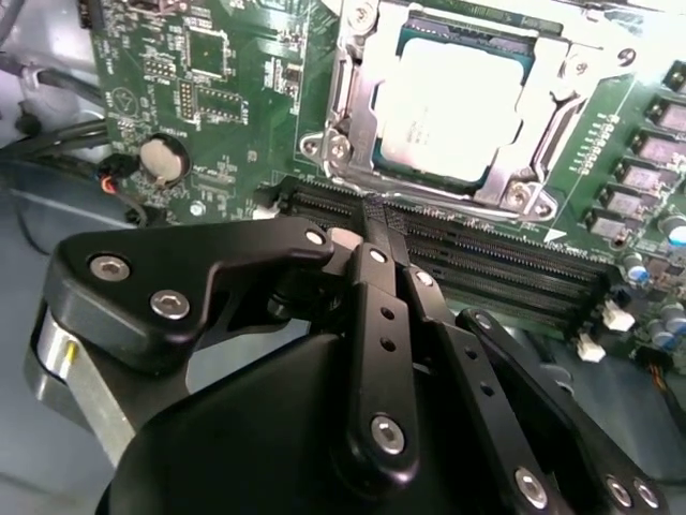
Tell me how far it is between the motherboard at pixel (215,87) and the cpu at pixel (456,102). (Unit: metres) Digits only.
0.093
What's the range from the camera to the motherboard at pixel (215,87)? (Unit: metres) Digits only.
0.167
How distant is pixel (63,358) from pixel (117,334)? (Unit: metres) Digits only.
0.015
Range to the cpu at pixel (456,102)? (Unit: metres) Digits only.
0.140
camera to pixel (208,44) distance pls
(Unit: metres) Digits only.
0.158
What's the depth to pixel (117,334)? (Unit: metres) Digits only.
0.067
